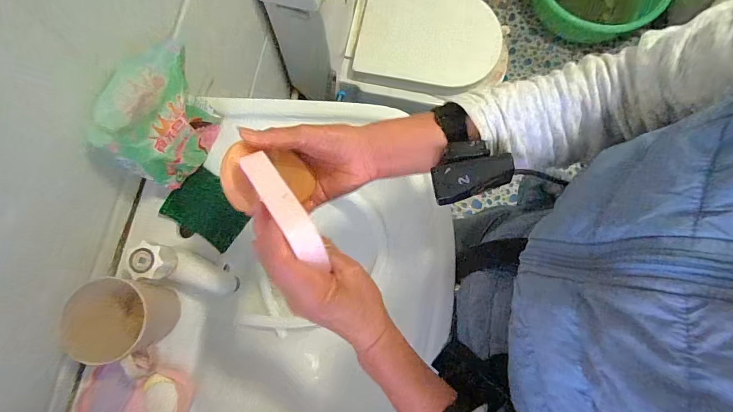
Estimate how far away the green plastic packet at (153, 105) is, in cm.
46.6
